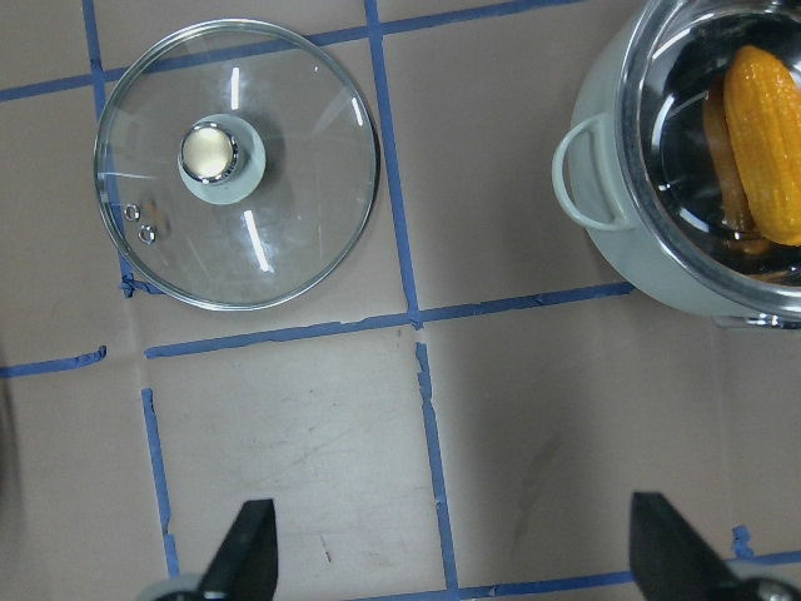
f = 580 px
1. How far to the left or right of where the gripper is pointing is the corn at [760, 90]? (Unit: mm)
right by 220mm
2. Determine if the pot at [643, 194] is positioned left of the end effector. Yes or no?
no
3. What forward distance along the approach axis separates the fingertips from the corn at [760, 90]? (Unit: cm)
23.4cm
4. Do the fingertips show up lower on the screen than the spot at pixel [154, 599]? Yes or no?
no
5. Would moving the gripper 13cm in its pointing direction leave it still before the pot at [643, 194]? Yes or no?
yes
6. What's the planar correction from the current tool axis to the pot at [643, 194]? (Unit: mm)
right by 127mm; up by 101mm
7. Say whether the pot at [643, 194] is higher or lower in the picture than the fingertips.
higher
